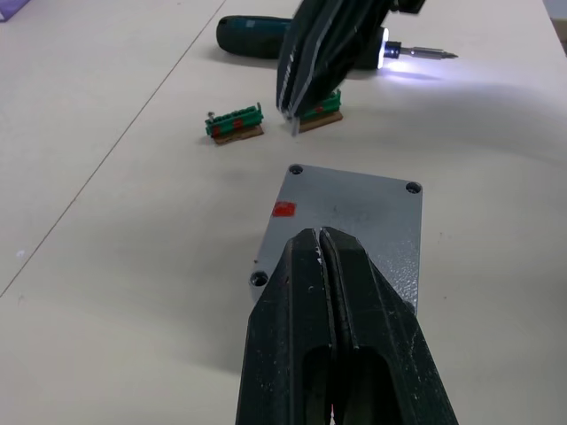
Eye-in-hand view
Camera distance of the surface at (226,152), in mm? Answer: 264
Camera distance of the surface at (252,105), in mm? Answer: 295
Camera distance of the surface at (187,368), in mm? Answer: 165
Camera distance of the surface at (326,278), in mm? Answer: 69
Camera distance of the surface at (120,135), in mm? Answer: 284
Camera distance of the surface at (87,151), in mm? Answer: 273
